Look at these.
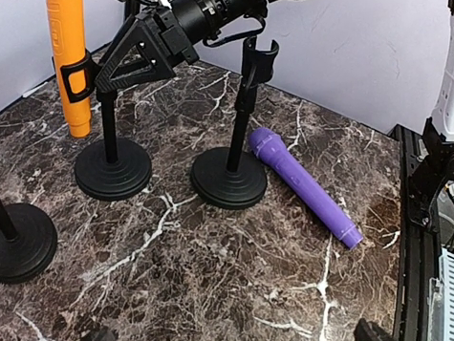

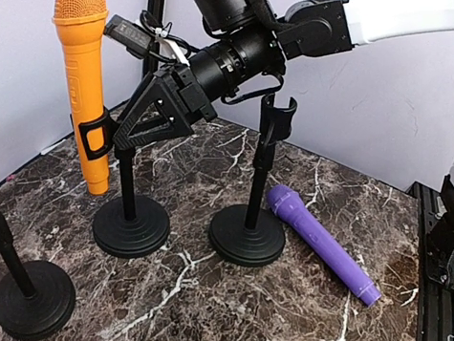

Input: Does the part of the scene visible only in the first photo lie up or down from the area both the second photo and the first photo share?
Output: down
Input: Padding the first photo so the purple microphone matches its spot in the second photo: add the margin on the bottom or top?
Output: top
